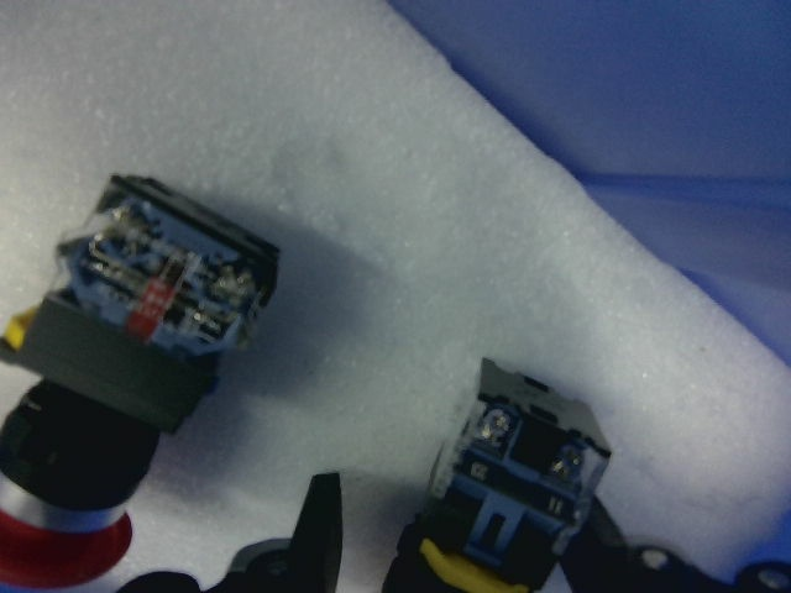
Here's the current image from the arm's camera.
I'm trying to aim at the yellow button at (514, 494) — tell me the sideways and up/down shift. No need to be exact.
=> Slide 1 cm right and 2 cm up.
lateral offset of the red button at (62, 551) from the gripper fingers? No need to be exact.
=> Around 8 cm left.
